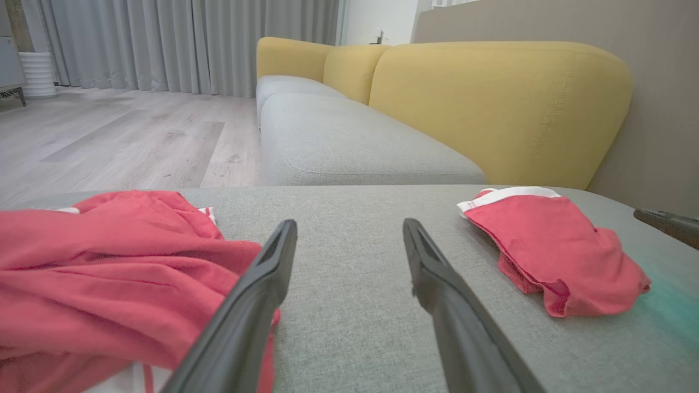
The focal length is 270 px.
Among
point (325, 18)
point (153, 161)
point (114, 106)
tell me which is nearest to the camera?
point (153, 161)

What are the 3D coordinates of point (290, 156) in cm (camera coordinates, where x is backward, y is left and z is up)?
(-61.4, 13.8, 12.1)

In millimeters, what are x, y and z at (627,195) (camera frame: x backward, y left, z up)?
(-700, -761, 36)

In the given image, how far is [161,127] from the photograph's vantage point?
175.6cm

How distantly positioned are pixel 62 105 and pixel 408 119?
2.704 m

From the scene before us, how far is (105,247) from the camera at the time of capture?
0.132 meters

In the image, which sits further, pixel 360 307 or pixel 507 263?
pixel 507 263

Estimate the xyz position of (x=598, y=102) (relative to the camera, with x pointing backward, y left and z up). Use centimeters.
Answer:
(-61.8, -59.8, 25.8)

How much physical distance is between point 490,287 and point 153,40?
12.471 feet

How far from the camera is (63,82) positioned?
2.604 m

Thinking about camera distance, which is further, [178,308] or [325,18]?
[325,18]

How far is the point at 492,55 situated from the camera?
78.0cm

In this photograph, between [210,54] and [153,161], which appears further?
[210,54]

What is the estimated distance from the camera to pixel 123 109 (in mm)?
2065

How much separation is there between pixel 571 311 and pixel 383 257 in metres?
0.155

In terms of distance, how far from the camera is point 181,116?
2076 millimetres

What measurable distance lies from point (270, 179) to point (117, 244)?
0.552 meters

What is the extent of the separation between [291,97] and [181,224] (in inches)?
45.80

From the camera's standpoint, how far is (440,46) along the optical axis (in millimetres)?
1040

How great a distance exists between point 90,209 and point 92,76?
3811mm

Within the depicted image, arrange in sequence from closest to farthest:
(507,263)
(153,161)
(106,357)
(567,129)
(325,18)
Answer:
(106,357) < (507,263) < (567,129) < (153,161) < (325,18)

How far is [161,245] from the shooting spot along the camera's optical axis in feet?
0.495

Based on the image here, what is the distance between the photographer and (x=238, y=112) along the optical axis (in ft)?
7.995
